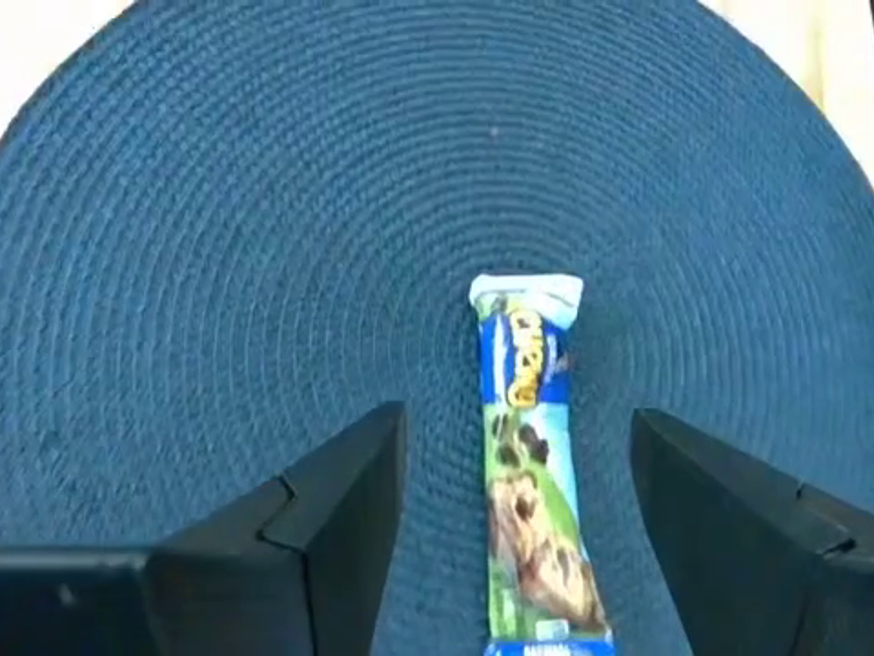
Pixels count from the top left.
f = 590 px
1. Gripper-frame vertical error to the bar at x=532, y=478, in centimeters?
It's 5.6cm down in the gripper's frame.
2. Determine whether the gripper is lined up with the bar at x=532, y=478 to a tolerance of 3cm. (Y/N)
N
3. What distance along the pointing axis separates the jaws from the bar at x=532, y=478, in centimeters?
7.1cm along the approach axis.
